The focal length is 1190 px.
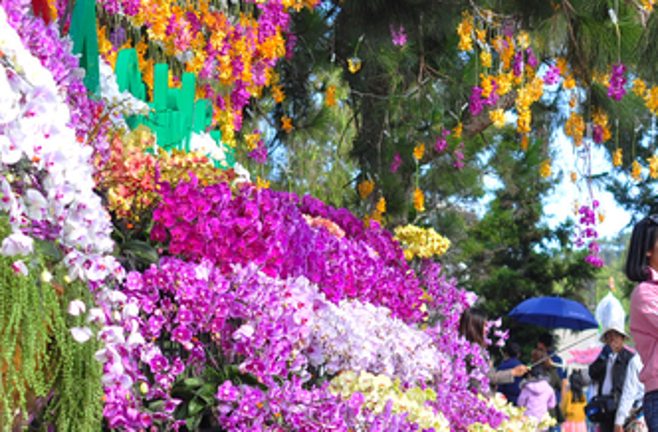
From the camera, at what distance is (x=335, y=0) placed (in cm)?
902

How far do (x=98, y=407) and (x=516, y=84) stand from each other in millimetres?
6662

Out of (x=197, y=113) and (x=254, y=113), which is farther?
(x=254, y=113)

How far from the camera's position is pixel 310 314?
5.56 metres

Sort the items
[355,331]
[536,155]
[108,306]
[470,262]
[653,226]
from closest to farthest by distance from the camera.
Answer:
[108,306] < [653,226] < [355,331] < [536,155] < [470,262]

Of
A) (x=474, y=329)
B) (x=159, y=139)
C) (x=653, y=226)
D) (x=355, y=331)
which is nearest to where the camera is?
(x=653, y=226)

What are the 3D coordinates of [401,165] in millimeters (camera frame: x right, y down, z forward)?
(654, -463, 10997)

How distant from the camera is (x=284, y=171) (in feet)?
48.0

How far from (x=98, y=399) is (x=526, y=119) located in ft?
18.9

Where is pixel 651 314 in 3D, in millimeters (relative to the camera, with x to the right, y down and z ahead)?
(1255, 382, 4838)

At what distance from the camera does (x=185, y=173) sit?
5.54 meters

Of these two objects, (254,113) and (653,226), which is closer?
(653,226)

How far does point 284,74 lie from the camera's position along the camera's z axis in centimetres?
1105

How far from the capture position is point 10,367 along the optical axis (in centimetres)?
336

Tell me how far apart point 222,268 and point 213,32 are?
3204 mm

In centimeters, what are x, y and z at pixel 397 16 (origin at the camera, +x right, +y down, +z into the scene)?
(44, -129, 776)

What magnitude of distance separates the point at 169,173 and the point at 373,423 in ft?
4.83

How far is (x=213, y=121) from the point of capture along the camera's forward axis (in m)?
8.68

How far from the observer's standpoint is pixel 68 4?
7.12 metres

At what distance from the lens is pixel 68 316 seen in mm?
3608

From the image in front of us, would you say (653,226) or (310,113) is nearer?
(653,226)

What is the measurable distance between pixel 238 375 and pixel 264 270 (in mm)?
581

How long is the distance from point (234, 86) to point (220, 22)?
0.58 meters
